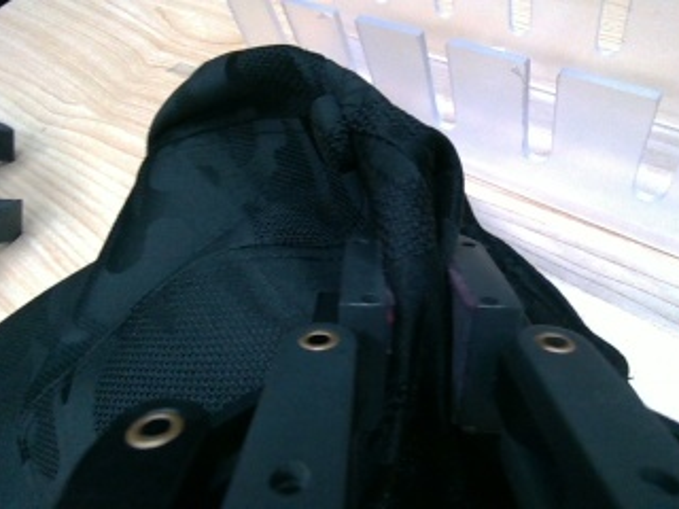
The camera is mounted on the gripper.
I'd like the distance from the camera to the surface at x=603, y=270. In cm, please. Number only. 16.4
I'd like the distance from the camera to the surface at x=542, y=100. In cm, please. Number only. 14.2
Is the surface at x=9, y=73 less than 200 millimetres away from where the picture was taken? no
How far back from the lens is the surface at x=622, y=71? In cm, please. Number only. 18.0
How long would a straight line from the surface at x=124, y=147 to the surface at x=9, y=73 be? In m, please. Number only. 0.151
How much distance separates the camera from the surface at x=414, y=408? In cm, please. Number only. 8.4
